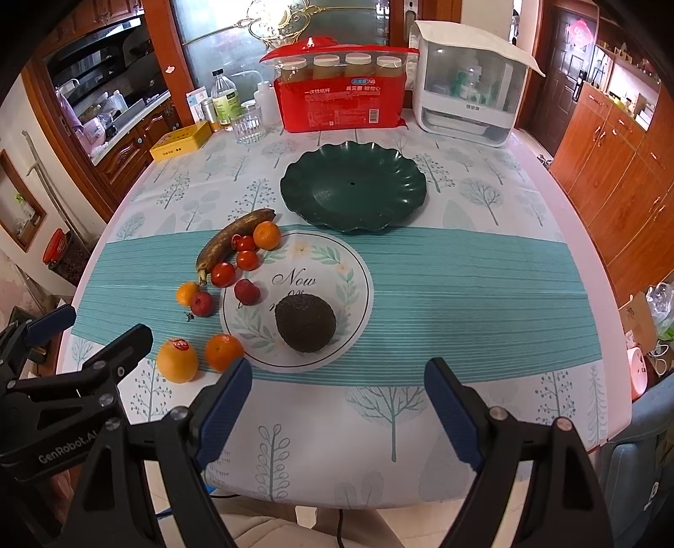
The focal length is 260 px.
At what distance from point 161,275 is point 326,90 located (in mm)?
487

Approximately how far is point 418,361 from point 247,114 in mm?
620

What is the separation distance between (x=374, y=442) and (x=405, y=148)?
0.538m

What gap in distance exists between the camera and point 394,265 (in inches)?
13.31

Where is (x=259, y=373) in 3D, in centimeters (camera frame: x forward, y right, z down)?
(27.8, -9.1, 9.6)

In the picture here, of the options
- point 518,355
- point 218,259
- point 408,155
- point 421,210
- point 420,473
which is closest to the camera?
point 420,473

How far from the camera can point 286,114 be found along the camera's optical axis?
1.603ft

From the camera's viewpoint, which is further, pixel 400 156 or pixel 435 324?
pixel 400 156

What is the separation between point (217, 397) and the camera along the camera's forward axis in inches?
3.29

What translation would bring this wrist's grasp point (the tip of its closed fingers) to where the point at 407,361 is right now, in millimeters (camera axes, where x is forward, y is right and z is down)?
(147, 78, 44)

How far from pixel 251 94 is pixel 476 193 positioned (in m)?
0.650

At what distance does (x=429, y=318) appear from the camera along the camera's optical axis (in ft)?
0.983

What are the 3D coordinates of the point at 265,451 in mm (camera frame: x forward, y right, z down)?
(233, -79, 176)

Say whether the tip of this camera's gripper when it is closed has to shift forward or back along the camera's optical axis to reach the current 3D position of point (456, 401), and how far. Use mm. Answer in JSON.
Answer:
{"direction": "back", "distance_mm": 46}

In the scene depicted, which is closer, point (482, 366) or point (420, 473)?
point (420, 473)

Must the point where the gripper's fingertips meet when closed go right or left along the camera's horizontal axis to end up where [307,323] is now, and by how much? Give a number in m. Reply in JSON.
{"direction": "left", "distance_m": 0.032}

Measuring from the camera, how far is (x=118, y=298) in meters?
0.339

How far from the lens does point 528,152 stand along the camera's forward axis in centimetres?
50.0

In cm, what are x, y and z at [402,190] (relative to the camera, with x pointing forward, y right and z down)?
(39.4, 10.6, -16.4)

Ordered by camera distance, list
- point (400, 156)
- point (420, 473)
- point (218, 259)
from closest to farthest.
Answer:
point (420, 473)
point (218, 259)
point (400, 156)

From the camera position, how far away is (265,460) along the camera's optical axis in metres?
0.229

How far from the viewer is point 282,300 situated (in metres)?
0.279

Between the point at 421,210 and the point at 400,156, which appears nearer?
the point at 421,210

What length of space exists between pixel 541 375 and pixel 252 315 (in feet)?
1.288

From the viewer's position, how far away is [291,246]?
362 millimetres

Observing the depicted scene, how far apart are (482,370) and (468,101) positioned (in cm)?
54.2

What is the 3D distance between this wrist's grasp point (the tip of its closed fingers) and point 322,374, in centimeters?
15.8
